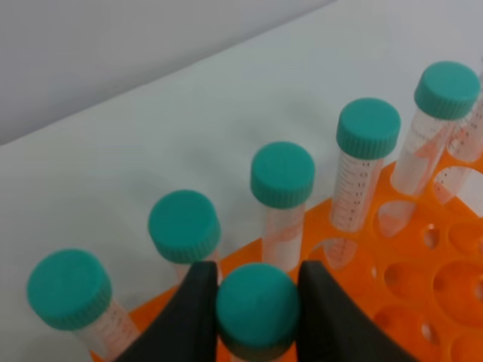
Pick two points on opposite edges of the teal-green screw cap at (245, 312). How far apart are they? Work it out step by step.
Actual size: about 1.9 cm
Edge pixels: (216, 312), (299, 312)
Size in pixels = 299 - 216 = 83 px
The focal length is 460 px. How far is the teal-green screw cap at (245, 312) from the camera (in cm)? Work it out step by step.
Distance = focal length * actual size / size in pixels = 460 * 1.9 / 83 = 10.5 cm
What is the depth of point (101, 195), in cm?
31.2
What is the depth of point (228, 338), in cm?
10.3
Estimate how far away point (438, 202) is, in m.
0.229
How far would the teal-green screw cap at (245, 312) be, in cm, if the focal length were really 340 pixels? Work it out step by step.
Distance = focal length * actual size / size in pixels = 340 * 1.9 / 83 = 7.8 cm
